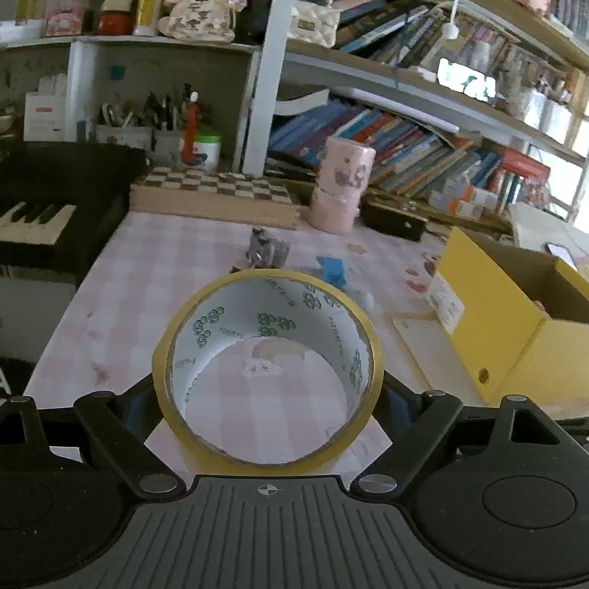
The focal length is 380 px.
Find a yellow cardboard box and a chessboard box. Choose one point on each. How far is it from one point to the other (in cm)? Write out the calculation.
Yellow cardboard box: pixel (486, 287), depth ≈ 37.2 cm
Chessboard box: pixel (191, 192), depth ≈ 58.1 cm
Difference in the image plane ≈ 39.9 cm
Depth difference = 58.1 − 37.2 = 20.9 cm
Total distance = √(difference in the image plane² + depth difference²) = √(39.9² + 20.9²) = 45.0 cm
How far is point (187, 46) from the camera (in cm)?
78.5
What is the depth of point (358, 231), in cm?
69.0
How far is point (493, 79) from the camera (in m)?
0.660
